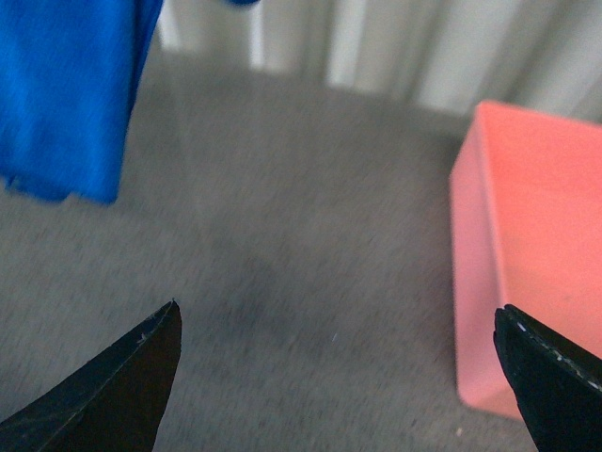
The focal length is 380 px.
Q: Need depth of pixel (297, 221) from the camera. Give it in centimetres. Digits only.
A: 43.5
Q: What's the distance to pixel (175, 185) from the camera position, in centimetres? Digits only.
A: 45.8
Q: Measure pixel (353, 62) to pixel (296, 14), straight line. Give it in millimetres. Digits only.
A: 115
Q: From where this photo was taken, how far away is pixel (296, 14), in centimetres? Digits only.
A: 57.8
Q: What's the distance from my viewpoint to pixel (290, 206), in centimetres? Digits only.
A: 44.8
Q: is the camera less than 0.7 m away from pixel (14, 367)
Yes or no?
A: yes
